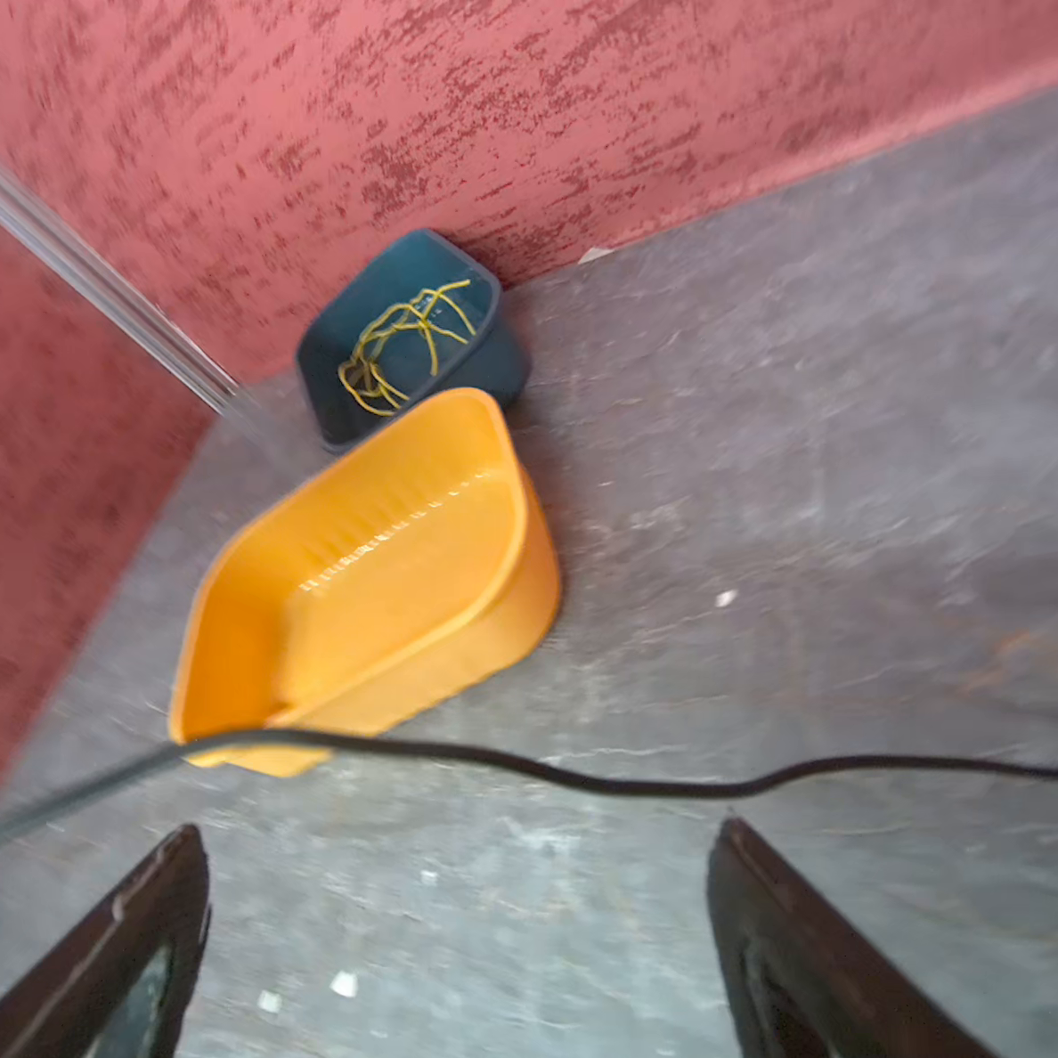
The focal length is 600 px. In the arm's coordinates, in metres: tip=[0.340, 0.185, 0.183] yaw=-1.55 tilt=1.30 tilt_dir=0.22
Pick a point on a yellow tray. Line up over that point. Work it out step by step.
Yellow tray: pixel (385, 588)
Going straight down, the gripper lands at: (748, 1002)
Error right in the picture ~ -0.158 m
Error up in the picture ~ 0.220 m
Picture right, in the arm's axes = (cos(yaw), sin(yaw)) = (cos(-1.55), sin(-1.55)) = (0.021, -1.000)
Picture up, in the arm's axes = (-sin(yaw), cos(yaw)) = (1.000, 0.021)
Move = error right * picture right + error up * picture up = -0.158 * (0.021, -1.000) + 0.220 * (1.000, 0.021) = (0.217, 0.163) m
New position = tip + move = (0.340, 0.185) + (0.217, 0.163) = (0.557, 0.348) m
Distance to move = sqrt(0.217**2 + 0.163**2) = 0.271 m
Lined up to begin with (within 0.02 m)? 0.271 >= 0.02, so no
